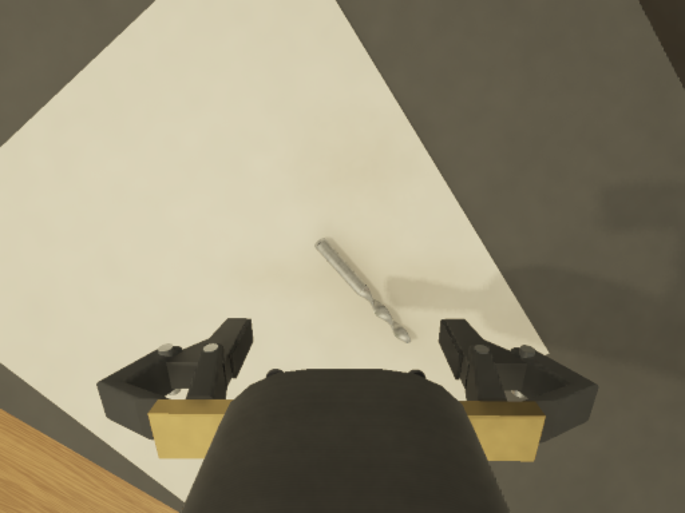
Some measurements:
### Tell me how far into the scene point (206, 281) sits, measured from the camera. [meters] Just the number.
0.233

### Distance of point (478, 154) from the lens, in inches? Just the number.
8.5

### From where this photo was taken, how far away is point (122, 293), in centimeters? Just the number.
23.3

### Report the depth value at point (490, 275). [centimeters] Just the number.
24.1

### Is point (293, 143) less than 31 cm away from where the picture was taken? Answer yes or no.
yes

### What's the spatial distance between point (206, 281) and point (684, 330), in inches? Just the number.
14.6

